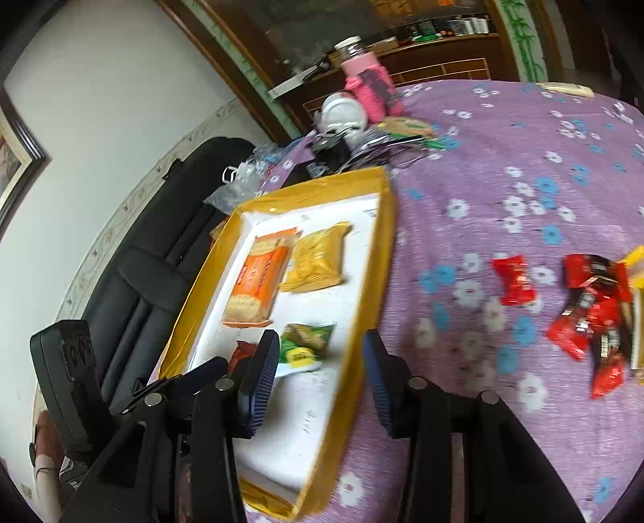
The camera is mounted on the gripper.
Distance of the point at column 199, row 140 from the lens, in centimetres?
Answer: Approx. 127.4 cm
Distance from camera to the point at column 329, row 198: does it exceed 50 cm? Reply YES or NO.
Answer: NO
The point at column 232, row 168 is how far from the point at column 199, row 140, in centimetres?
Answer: Approx. 41.9 cm
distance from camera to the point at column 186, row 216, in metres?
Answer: Approx. 1.050 m
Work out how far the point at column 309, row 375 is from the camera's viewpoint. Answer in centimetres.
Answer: Approx. 19.1 cm
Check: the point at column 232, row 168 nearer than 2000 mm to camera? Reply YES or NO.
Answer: YES
